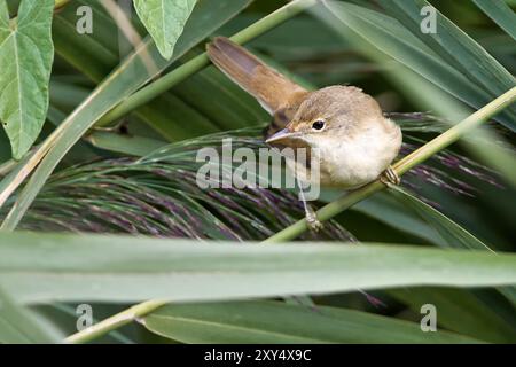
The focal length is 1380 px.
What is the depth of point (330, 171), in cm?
55.3
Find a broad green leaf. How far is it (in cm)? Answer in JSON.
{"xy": [283, 325], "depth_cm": 47.6}
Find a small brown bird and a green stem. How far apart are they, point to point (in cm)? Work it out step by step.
Small brown bird: pixel (318, 122), depth ≈ 59.1 cm
Green stem: pixel (115, 321), depth ≈ 46.3 cm
Gap across the image ≈ 10.4 cm
Depth gap = 59.1 - 46.3 = 12.8 cm
Total distance = sqrt(gap across the image^2 + depth gap^2) = sqrt(10.4^2 + 12.8^2) = 16.5 cm
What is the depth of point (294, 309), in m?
0.48
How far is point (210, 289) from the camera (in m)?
0.37
